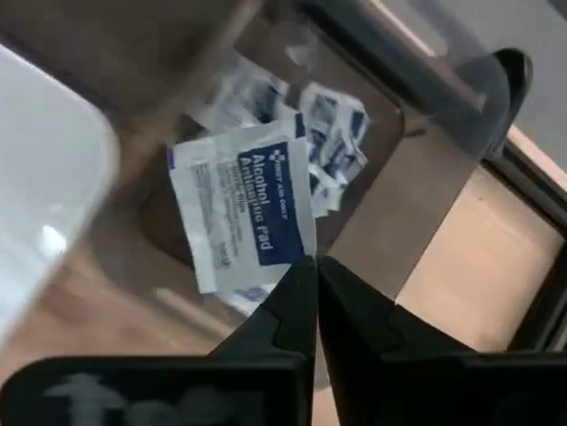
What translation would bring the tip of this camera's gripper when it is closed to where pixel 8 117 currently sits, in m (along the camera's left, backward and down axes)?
(0.122, -0.046, -0.057)

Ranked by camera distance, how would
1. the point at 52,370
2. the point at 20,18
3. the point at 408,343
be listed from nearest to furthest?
the point at 52,370
the point at 408,343
the point at 20,18

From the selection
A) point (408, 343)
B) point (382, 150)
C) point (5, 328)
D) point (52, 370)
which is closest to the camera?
point (52, 370)

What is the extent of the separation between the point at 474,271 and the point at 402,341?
29.4 centimetres

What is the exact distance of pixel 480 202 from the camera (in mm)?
313

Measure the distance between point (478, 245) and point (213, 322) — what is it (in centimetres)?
22.2

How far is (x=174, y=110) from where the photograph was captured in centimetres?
23.8

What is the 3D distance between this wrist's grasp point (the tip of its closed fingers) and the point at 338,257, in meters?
0.173

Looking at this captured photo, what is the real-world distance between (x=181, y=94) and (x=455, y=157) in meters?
0.210

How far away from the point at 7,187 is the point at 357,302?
156 mm

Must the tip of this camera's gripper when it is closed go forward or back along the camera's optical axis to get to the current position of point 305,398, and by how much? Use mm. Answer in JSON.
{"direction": "back", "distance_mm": 70}

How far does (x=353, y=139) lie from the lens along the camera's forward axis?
0.878 feet

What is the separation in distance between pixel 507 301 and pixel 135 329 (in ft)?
0.990

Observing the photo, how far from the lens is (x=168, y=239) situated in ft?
0.801

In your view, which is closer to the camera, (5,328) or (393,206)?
(5,328)

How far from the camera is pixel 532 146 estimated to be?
1.057ft

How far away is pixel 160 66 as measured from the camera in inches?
9.20

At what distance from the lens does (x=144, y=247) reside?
0.241 meters

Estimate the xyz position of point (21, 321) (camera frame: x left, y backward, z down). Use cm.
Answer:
(15.3, -22.4, 6.3)

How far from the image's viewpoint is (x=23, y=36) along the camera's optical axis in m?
0.213

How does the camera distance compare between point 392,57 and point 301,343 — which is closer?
point 301,343

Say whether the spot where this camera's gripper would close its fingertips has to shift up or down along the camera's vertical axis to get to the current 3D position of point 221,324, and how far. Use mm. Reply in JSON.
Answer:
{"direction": "down", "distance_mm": 57}

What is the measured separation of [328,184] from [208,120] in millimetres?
88

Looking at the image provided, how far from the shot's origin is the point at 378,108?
0.275m

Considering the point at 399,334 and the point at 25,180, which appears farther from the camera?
the point at 25,180

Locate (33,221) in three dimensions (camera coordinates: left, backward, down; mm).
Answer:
(105, -161, 4)

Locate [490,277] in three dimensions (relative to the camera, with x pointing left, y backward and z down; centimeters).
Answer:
(-17.6, -32.3, 5.5)
